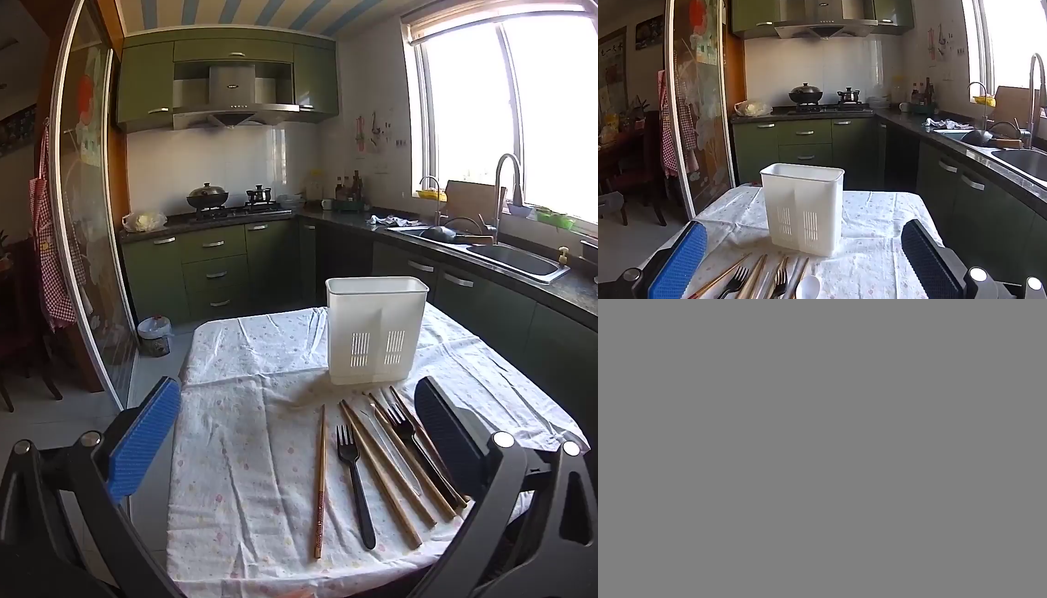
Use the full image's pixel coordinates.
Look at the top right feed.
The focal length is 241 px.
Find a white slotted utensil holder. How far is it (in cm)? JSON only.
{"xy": [803, 209], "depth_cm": 40.4}
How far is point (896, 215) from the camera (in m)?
0.54
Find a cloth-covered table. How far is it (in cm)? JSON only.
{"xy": [882, 290], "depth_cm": 32.1}
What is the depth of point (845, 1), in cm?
216.5
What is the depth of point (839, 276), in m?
0.37
